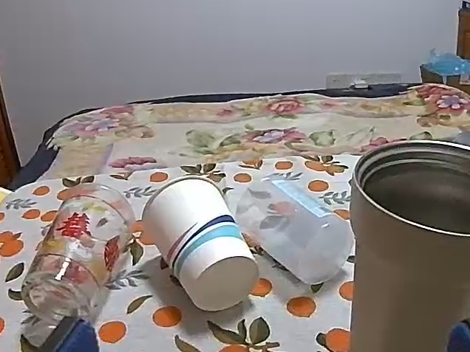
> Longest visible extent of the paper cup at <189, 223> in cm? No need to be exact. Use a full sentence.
In the real world, the longest dimension of the paper cup at <189, 223> is about 10 cm.
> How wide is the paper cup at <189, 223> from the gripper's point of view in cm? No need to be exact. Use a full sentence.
The physical width of the paper cup at <189, 223> comes out to 5 cm.
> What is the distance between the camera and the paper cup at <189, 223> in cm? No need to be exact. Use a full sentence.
The paper cup at <189, 223> is at a depth of 31 cm.
